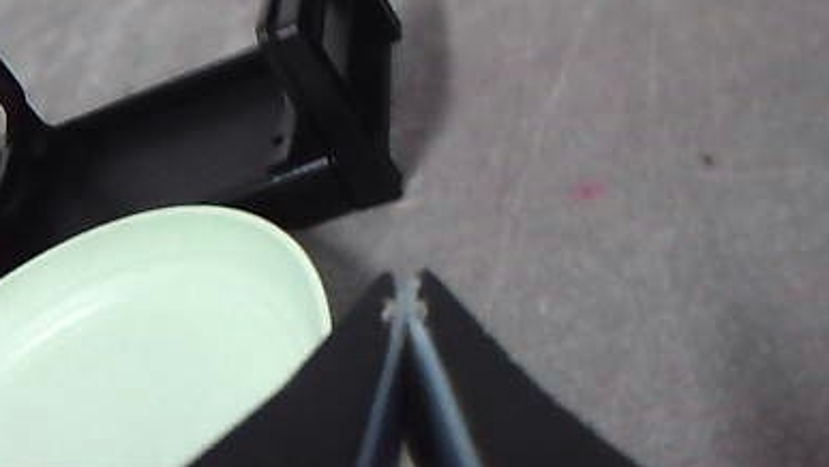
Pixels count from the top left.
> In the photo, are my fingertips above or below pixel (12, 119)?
Below.
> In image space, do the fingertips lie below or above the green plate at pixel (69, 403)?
Above.
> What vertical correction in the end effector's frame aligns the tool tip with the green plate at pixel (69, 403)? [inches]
Down: 5.6in.
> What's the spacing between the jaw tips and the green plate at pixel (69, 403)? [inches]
9.6in.
